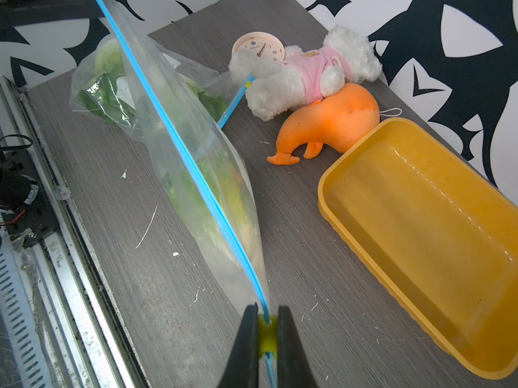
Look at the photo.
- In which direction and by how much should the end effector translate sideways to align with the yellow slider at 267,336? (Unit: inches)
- left by 0.1 inches
